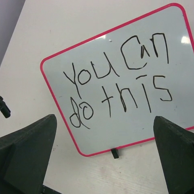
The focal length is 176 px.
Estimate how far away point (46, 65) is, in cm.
42.5
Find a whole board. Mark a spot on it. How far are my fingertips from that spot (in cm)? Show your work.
Where the fingertips would meet: pixel (104, 118), depth: about 14.9 cm
Whole board: pixel (179, 101), depth: about 39.8 cm
Forward = object depth - fingertip depth = 39.8 - 14.9 = 24.9 cm
Right of the fingertips: about 16.7 cm
Down from the fingertips: about -0.8 cm
Straight-line distance = sqrt(forward^2 + right^2 + down^2) = sqrt(24.9^2 + 16.7^2 + (-0.8)^2) = 30.0 cm
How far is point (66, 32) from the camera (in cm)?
64.6
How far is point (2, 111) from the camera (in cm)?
32.0
